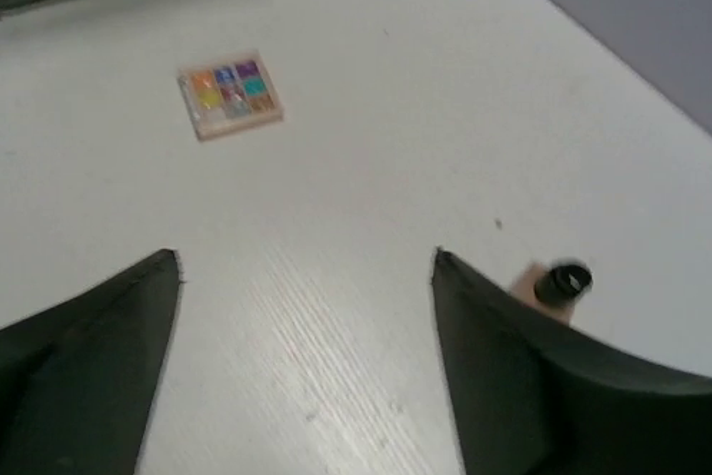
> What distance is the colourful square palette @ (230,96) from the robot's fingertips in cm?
33.8 cm
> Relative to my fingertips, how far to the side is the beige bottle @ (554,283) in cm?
13.1 cm to the right
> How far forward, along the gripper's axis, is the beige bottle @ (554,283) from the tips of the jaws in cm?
8.0 cm
